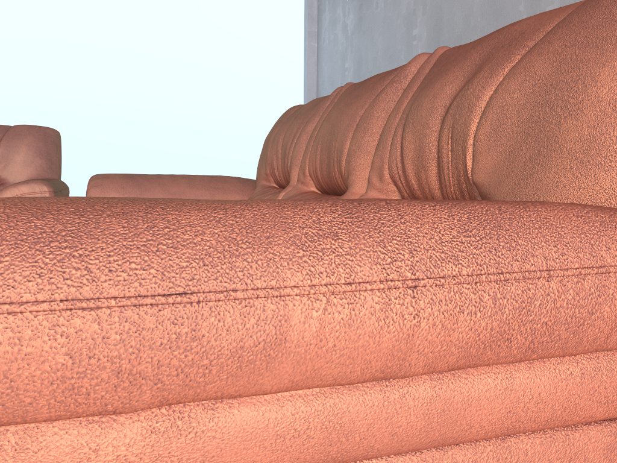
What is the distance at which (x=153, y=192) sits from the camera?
2.19m

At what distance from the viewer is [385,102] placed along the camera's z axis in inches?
50.7

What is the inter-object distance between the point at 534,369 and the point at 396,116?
0.79 meters

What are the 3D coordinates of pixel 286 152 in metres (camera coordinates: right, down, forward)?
(-0.08, -0.29, 1.93)

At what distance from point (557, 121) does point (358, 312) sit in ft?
1.58

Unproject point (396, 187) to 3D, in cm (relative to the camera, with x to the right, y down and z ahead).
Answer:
(19, -9, 116)

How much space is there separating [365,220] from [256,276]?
10cm

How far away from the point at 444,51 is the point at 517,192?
1.89ft

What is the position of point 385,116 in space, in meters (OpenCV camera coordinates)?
(0.18, -0.27, 1.27)

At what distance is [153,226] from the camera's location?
14.1 inches

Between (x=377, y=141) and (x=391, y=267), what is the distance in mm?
916

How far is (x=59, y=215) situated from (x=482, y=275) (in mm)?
307

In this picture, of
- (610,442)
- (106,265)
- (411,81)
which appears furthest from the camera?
(411,81)

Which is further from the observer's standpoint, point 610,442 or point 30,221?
point 610,442

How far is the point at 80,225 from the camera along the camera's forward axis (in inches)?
13.8

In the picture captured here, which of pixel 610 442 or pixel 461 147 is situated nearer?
pixel 610 442

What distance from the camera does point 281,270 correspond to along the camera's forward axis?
363 millimetres

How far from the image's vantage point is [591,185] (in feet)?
2.11

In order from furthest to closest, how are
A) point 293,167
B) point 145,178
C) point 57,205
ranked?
point 145,178, point 293,167, point 57,205

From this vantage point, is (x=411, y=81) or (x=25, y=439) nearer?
(x=25, y=439)

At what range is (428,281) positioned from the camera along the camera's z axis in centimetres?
39

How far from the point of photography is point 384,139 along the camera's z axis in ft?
3.87

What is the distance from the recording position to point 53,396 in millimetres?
330
